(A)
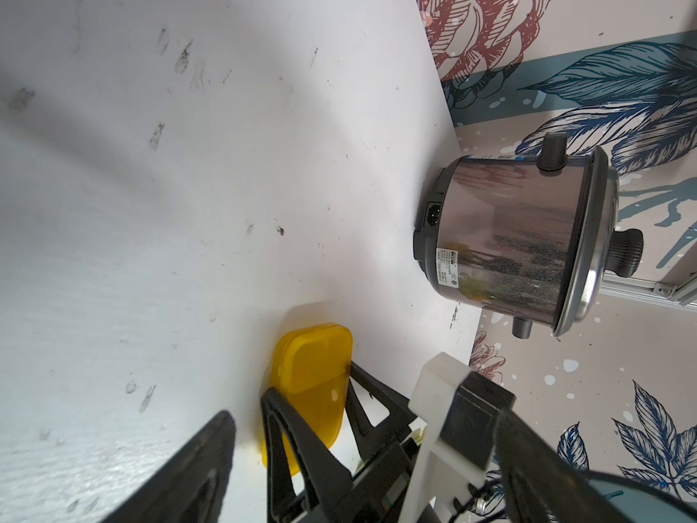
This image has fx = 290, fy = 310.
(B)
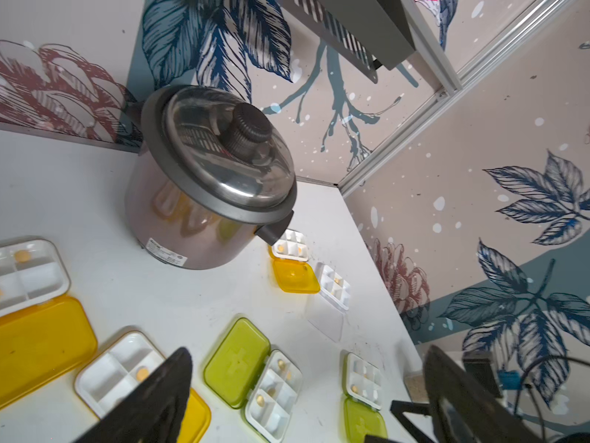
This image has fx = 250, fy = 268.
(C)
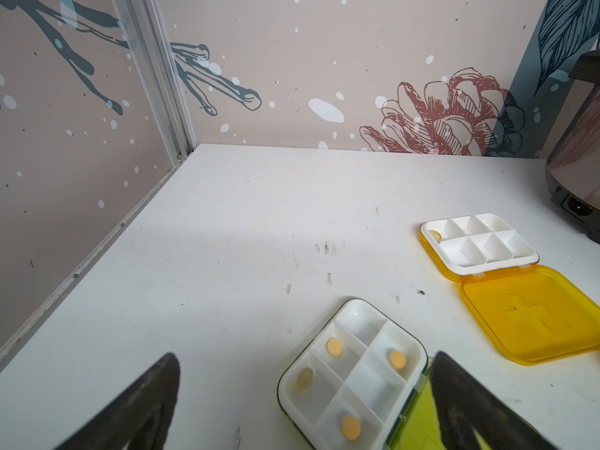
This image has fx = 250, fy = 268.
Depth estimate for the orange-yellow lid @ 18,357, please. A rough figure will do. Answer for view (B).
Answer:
That's 25 centimeters.
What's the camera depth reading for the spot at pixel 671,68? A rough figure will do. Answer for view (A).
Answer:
The spot at pixel 671,68 sits about 29 centimeters away.
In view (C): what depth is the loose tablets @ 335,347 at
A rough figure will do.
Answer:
Estimated at 19 centimeters.
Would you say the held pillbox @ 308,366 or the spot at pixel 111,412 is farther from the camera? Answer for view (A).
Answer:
The held pillbox @ 308,366 is further away.
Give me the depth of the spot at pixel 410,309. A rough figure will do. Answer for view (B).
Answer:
71 centimeters, roughly.
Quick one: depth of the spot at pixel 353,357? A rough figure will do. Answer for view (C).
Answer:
Looks like 18 centimeters.
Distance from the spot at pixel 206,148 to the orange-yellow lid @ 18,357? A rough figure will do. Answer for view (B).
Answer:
About 26 centimeters apart.
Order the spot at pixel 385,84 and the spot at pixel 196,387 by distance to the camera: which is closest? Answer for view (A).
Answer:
The spot at pixel 196,387, it seems.
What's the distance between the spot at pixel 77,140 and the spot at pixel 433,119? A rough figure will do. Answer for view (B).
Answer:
About 79 centimeters apart.
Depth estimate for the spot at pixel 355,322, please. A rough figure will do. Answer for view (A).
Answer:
About 30 centimeters.
